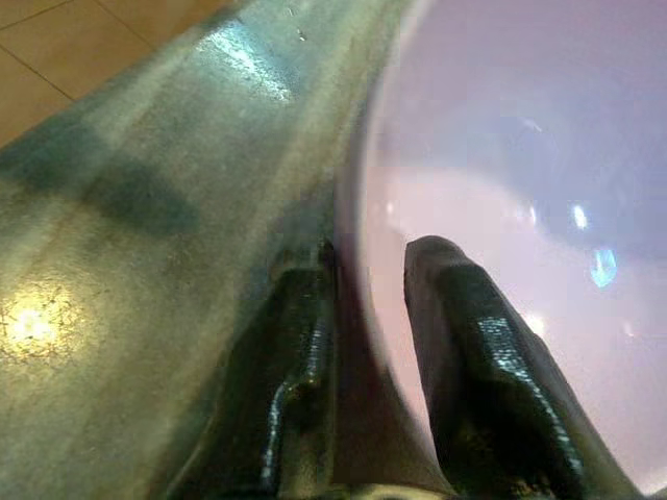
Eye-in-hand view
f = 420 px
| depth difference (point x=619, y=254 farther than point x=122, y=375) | 0.069 m |
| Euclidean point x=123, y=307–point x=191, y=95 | 0.057 m |
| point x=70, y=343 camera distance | 0.075 m |
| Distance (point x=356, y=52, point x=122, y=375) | 0.124 m |
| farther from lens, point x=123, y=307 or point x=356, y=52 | point x=356, y=52 |
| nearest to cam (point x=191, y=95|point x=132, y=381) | point x=132, y=381 |
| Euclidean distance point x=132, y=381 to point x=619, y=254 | 0.155 m |
